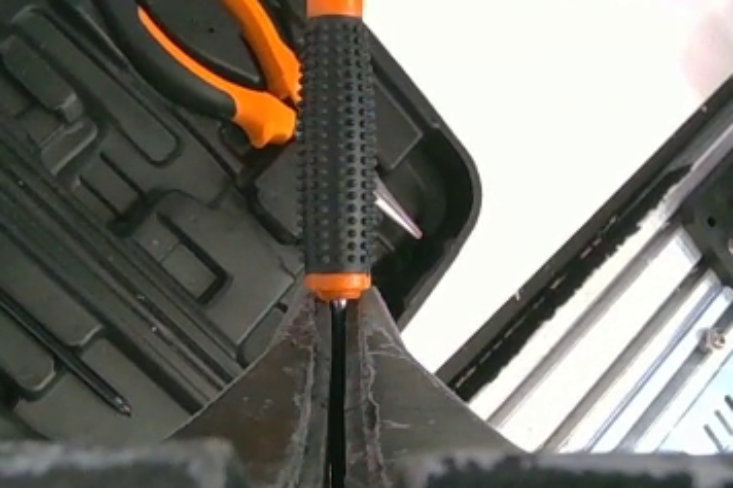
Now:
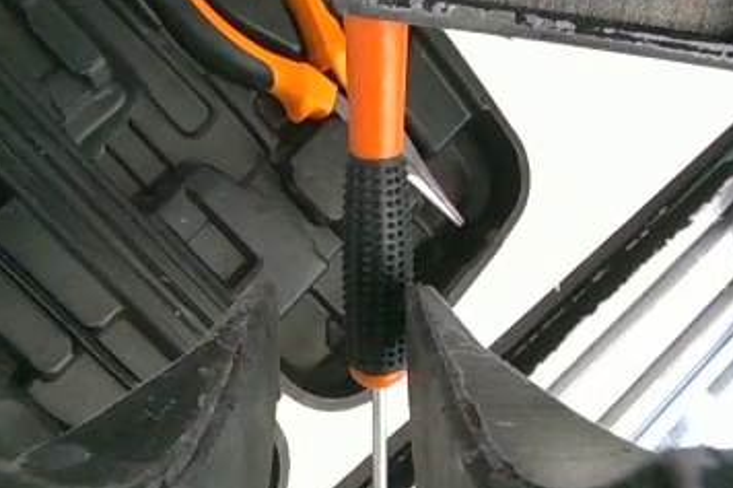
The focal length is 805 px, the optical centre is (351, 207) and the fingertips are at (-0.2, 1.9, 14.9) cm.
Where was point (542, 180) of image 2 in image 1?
[495, 194]
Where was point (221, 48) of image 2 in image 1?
[185, 81]
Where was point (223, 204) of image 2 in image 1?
[193, 226]
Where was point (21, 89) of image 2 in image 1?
out of view
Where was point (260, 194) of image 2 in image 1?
[228, 215]
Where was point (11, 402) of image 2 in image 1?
out of view
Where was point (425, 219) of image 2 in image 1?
[387, 232]
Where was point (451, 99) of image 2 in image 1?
[404, 120]
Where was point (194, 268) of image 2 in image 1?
[169, 287]
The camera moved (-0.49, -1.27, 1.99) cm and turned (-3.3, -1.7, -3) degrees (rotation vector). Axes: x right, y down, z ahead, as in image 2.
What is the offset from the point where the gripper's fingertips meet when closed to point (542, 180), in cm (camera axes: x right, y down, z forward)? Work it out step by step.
In image 1: (495, 194)
Lens distortion: small
Without the rotation = (495, 194) rotated by (3.3, 1.7, 3) degrees = (522, 156)
Shift in y = 156 - 180 = -24 px
Pixels from centre = 156 - 207 = -51 px
Depth = (focal length * move down - pixels from centre * move ahead) / shift = (805 * (-1.27) - (-51) * 1.99) / (-24) = (-1022.35 - (-101.49)) / (-24) = -920.86 / (-24) = 38.4 cm
Right of the camera = (x - centre x) * depth / focal length = (542 - 351) * 38.4 / 805 = 9.1 cm
Down from the camera = (y - centre y) * depth / focal length = (180 - 207) * 38.4 / 805 = -1.3 cm
From the fingertips = (right, down, depth) - fingertips = (9.1, -1.3, 38.4) - (-0.2, 1.9, 14.9) = (9.3, -3.2, 23.5) cm
Between the fingers? no
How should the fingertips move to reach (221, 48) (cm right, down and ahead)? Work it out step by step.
In image 1: (185, 81)
Lens distortion: small
Without the rotation = (185, 81) rotated by (3.3, 1.7, 3) degrees = (216, 26)
Shift in y = 26 - 48 = -22 px
Pixels from centre = 26 - 207 = -181 px
Depth = (focal length * move down - pixels from centre * move ahead) / shift = (805 * (-1.27) - (-181) * 1.99) / (-22) = (-1022.35 - (-360.19)) / (-22) = -662.16 / (-22) = 30.1 cm
Right of the camera = (x - centre x) * depth / focal length = (221 - 351) * 30.1 / 805 = -4.9 cm
Down from the camera = (y - centre y) * depth / focal length = (48 - 207) * 30.1 / 805 = -5.9 cm
From the fingertips = (right, down, depth) - fingertips = (-4.9, -5.9, 30.1) - (-0.2, 1.9, 14.9) = (-4.7, -7.8, 15.2) cm
Between the fingers? no
